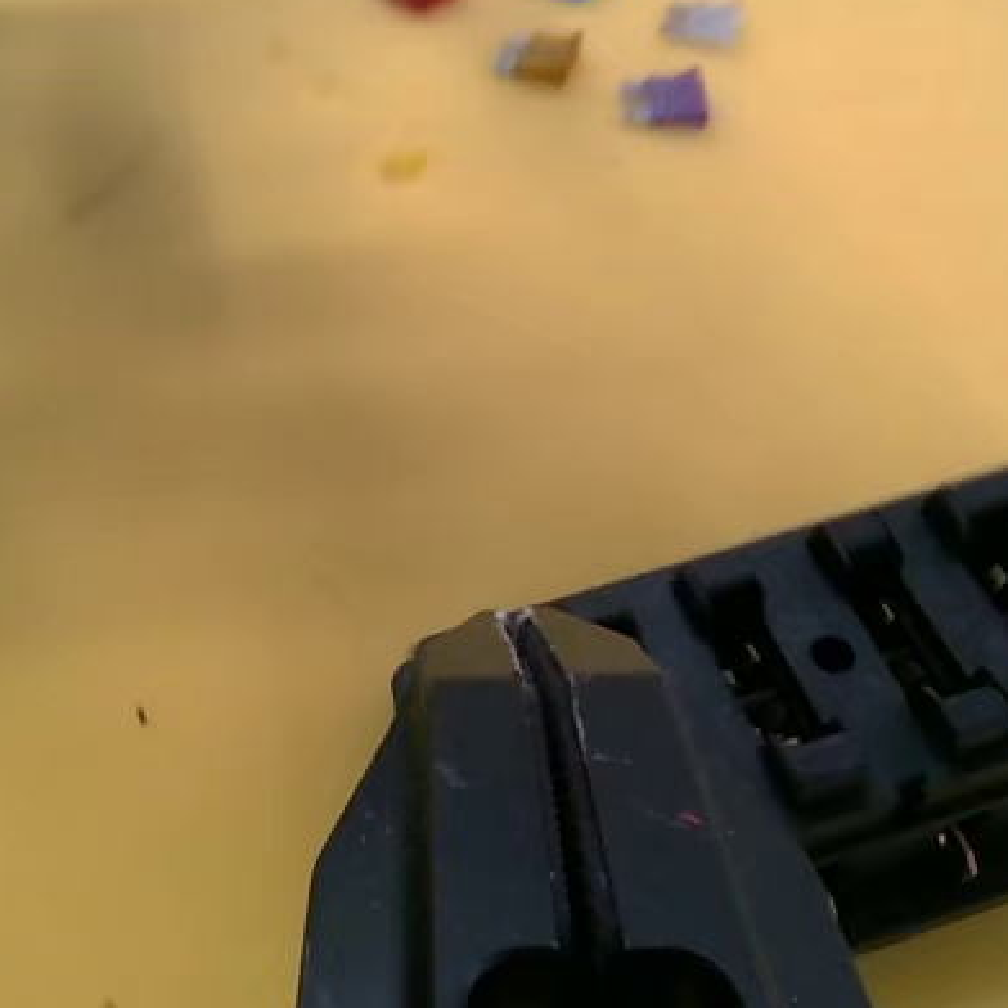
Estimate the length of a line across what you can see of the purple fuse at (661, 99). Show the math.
Physical size ≈ 1.8 cm
Edges: (623, 99), (705, 99)
Size in pixels = 705 - 623 = 82 px
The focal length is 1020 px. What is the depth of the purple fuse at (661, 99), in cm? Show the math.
Distance = focal length * physical size / size in pixels = 1020 * 1.8 / 82 = 22.4 cm
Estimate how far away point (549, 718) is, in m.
0.073
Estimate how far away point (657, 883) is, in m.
0.060
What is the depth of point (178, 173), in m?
0.202
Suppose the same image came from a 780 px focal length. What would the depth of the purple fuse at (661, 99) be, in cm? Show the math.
Distance = focal length * physical size / size in pixels = 780 * 1.8 / 82 = 17.1 cm
